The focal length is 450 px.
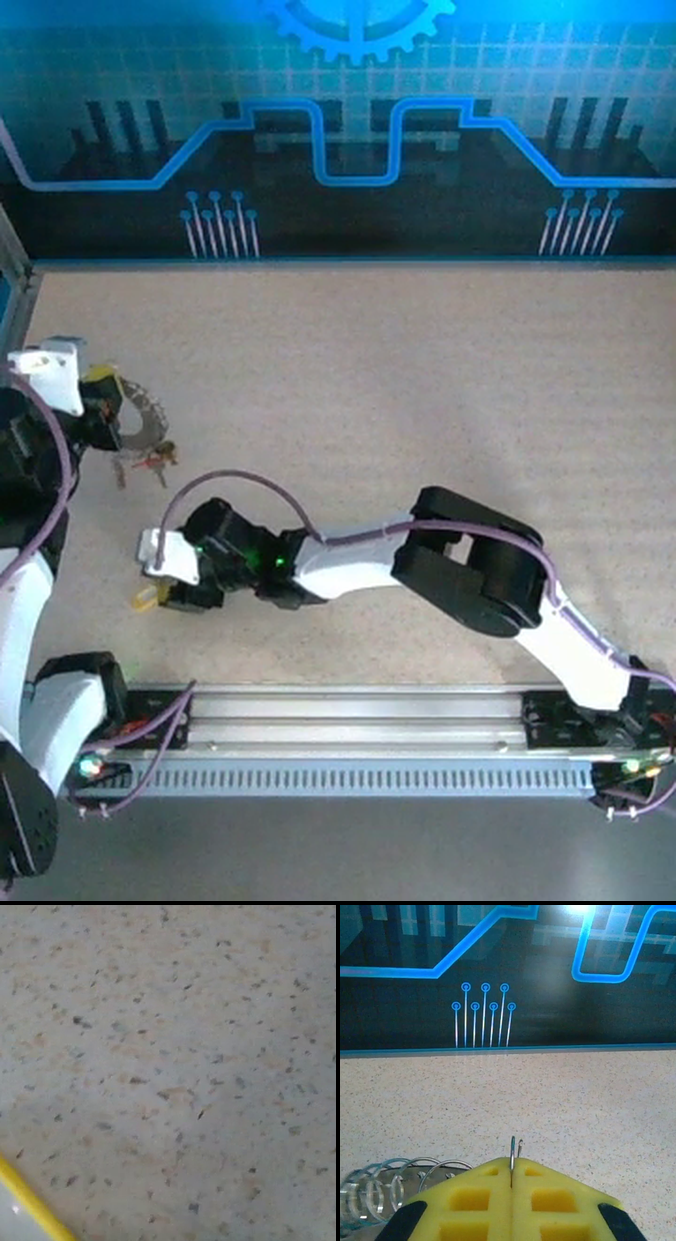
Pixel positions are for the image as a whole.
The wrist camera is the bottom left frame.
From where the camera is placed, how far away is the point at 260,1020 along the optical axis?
15.3cm

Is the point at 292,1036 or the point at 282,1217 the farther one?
the point at 292,1036

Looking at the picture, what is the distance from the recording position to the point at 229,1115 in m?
0.131

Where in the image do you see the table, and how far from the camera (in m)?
[270, 1009], 0.157 m

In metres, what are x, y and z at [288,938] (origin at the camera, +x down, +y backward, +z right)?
(-0.051, -0.179, 0.046)

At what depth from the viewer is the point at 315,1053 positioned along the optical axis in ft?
0.491

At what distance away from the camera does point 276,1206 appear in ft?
0.387

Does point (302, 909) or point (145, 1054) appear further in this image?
point (302, 909)

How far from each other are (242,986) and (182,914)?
39mm

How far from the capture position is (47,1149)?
0.380 ft

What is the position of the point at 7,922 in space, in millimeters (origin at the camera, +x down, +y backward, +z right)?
(-51, -158, -55)

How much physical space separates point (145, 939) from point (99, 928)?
0.017m

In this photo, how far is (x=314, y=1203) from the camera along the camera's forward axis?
12.0 cm

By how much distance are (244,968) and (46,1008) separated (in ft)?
0.233

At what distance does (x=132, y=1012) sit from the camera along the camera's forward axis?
0.477ft

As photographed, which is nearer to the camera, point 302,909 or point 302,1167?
point 302,1167

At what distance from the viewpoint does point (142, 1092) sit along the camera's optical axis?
0.426ft

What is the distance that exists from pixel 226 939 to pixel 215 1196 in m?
0.098
